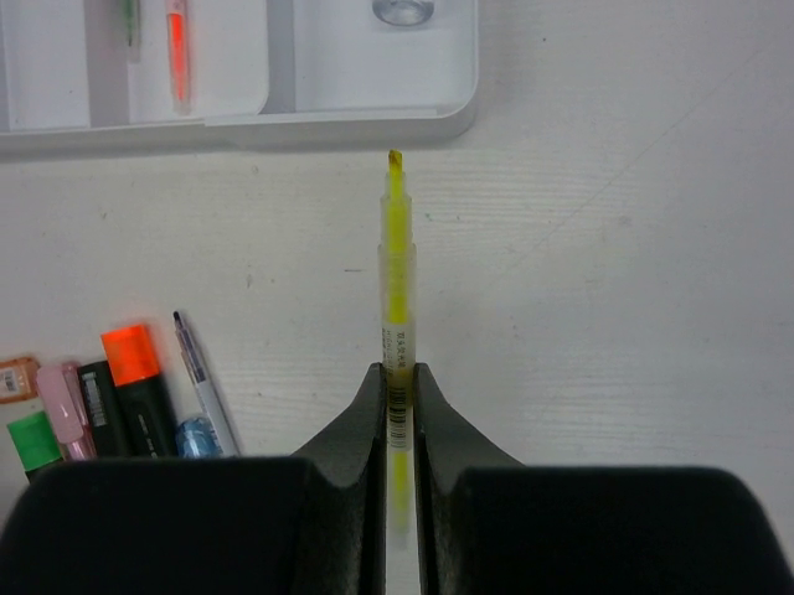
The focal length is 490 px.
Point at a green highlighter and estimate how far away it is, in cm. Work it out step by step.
Position in the image: (36, 444)
Endpoints: (18, 451), (53, 437)
Span in pixels = √((53 - 18)² + (451 - 437)²) = 38 px
Physical span ≈ 2.3 cm
Distance = focal length · physical span / span in pixels = 490 · 2.3 / 38 = 29.7 cm
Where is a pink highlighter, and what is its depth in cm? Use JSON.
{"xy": [61, 397], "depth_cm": 29.5}
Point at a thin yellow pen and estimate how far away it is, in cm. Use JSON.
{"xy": [395, 260], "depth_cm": 13.2}
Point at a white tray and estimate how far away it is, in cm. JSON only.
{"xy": [374, 122], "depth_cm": 23.7}
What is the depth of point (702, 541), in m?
0.031
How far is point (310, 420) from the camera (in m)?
0.290
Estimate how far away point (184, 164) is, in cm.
28.7
